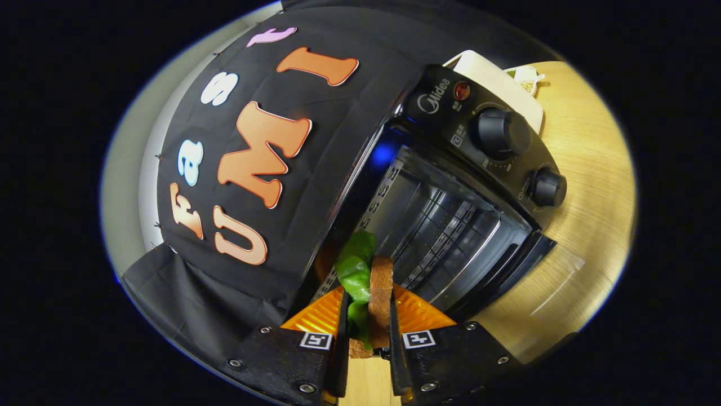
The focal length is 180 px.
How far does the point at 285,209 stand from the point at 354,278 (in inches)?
20.62

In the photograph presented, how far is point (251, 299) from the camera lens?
0.694m

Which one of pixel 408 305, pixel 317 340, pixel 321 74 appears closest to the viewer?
pixel 317 340

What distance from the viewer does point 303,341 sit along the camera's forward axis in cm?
5.8

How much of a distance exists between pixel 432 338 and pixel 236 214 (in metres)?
0.737

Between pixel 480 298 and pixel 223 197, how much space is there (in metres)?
0.797

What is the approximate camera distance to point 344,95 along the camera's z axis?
0.436 m

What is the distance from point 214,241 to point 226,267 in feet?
0.520

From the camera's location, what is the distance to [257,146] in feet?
1.591

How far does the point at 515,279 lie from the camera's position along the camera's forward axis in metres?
0.120

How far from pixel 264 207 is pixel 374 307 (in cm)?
58.7

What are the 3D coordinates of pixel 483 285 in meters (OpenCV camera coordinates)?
(0.120, 0.088, 0.147)

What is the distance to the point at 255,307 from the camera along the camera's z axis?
2.224 feet

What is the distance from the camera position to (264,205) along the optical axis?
562 mm

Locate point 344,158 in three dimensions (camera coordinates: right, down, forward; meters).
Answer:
(-0.063, -0.173, 0.509)

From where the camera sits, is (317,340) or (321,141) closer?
(317,340)

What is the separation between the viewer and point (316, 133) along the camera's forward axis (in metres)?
0.480

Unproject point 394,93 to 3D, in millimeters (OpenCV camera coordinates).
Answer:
(83, -394, 437)

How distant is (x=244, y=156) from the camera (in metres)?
0.495

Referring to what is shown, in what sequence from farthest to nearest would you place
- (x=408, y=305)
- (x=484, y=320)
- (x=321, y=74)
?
1. (x=321, y=74)
2. (x=484, y=320)
3. (x=408, y=305)

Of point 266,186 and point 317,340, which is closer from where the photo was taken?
point 317,340

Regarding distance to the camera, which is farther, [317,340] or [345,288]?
[345,288]

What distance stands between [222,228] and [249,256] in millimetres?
181
